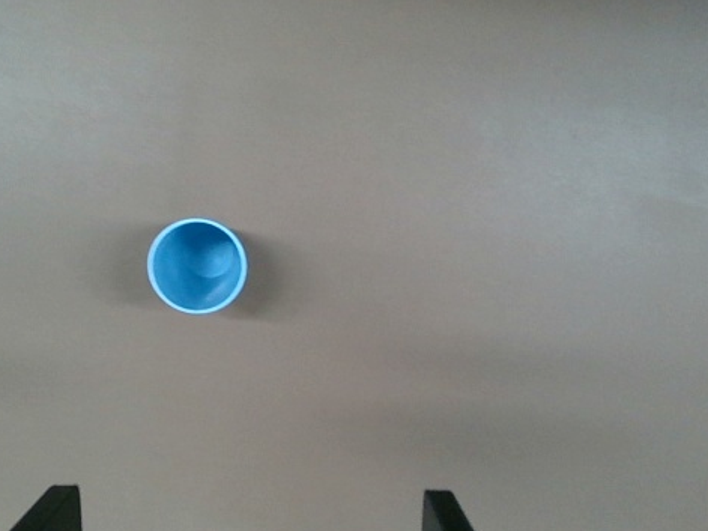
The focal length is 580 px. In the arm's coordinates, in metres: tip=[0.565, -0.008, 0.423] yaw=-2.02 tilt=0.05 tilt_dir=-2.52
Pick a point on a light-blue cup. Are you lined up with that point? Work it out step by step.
Light-blue cup: at (196, 256)
Where the gripper would land: (262, 291)
Error right in the picture ≈ -0.065 m
Error up in the picture ≈ 0.036 m
Picture right, in the arm's axes = (cos(yaw), sin(yaw)) = (cos(-2.02), sin(-2.02)) = (-0.434, -0.901)
Picture up, in the arm's axes = (-sin(yaw), cos(yaw)) = (0.901, -0.434)
Move = error right × picture right + error up × picture up = -0.065 × (-0.434, -0.901) + 0.036 × (0.901, -0.434) = (0.061, 0.043) m
Goal = tip + move = (0.565, -0.008) + (0.061, 0.043) = (0.626, 0.035) m
Distance to move = √(0.061² + 0.043²) = 0.075 m
Lined up (within 0.02 m)? 0.075 ≥ 0.02, so no
